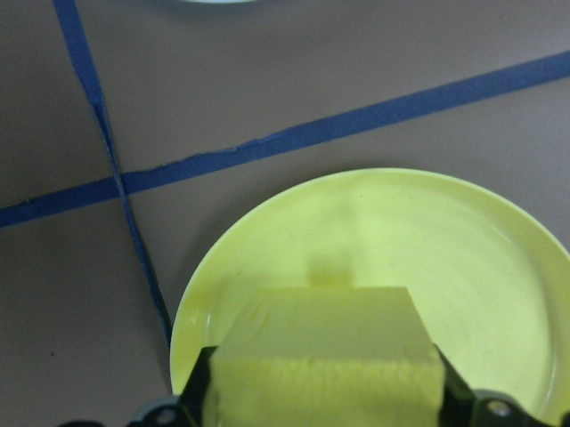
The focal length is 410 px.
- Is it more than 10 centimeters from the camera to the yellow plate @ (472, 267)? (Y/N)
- Y
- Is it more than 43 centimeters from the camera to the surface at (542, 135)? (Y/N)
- N
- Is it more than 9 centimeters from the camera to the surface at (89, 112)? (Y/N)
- Y
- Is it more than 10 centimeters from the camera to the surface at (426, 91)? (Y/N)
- Y
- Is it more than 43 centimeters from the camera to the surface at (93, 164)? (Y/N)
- N
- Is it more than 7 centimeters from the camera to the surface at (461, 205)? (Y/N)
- Y
